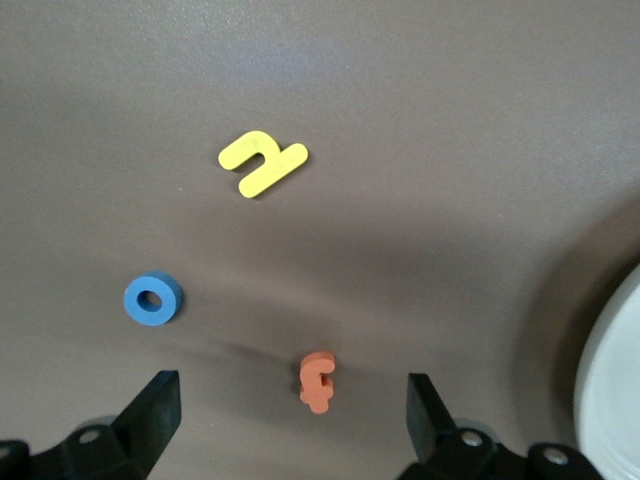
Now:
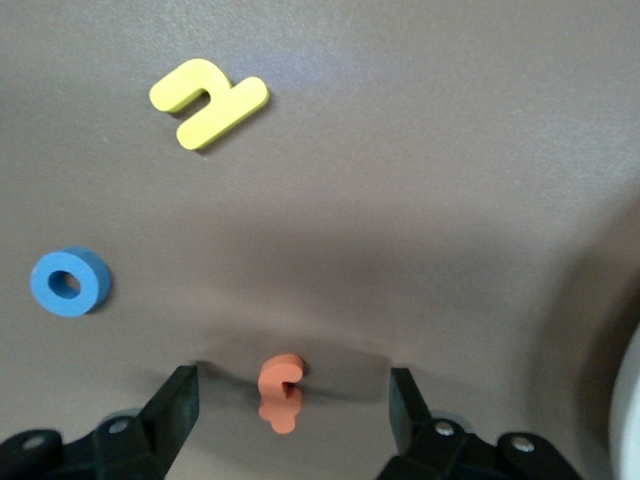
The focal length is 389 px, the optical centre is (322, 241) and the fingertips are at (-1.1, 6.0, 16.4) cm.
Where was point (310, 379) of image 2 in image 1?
[341, 368]
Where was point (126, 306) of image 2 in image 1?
[195, 316]
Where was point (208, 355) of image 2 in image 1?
[259, 351]
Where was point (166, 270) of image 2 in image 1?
[226, 287]
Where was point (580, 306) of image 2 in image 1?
[558, 296]
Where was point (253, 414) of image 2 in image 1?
[294, 399]
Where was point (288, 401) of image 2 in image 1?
[323, 388]
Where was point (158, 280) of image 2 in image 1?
[220, 295]
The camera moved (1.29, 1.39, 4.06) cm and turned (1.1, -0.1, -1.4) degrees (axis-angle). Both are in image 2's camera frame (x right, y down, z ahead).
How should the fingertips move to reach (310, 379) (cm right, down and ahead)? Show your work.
In image 1: (341, 368)
Lens distortion: small
Without the rotation = (341, 368) rotated by (-1.1, 0.1, 1.4) degrees = (339, 377)
Disparity in x = 339 - 310 = 29 px
Pixels from centre = 339 - 322 = 17 px
Depth = (focal length * move right - pixels from centre * move ahead) / disparity = (389 * 1.29 - 17 * 4.06) / 29 = (501.81 - 69.02) / 29 = 432.79 / 29 = 14.9 cm
Right of the camera = (x - centre x) * depth / focal length = (310 - 322) * 14.9 / 389 = -0.5 cm
Down from the camera = (y - centre y) * depth / focal length = (379 - 241) * 14.9 / 389 = 5.3 cm
From the fingertips = (right, down, depth) - fingertips = (-0.5, 5.3, 14.9) - (-1.1, 6.0, 16.4) = (0.6, -0.7, -1.5) cm
Between the fingers? yes
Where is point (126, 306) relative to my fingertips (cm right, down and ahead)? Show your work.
In image 1: (195, 316)
Lens distortion: small
Without the rotation = (195, 316) rotated by (-1.1, 0.1, 1.4) degrees = (193, 321)
Disparity in x = 193 - 126 = 67 px
Pixels from centre = 193 - 322 = -129 px
Depth = (focal length * move right - pixels from centre * move ahead) / disparity = (389 * 1.29 - (-129) * 4.06) / 67 = (501.81 - (-523.74)) / 67 = 1025.55 / 67 = 15.3 cm
Right of the camera = (x - centre x) * depth / focal length = (126 - 322) * 15.3 / 389 = -7.7 cm
Down from the camera = (y - centre y) * depth / focal length = (306 - 241) * 15.3 / 389 = 2.6 cm
From the fingertips = (right, down, depth) - fingertips = (-7.7, 2.6, 15.3) - (-1.1, 6.0, 16.4) = (-6.6, -3.4, -1.1) cm
Between the fingers? no
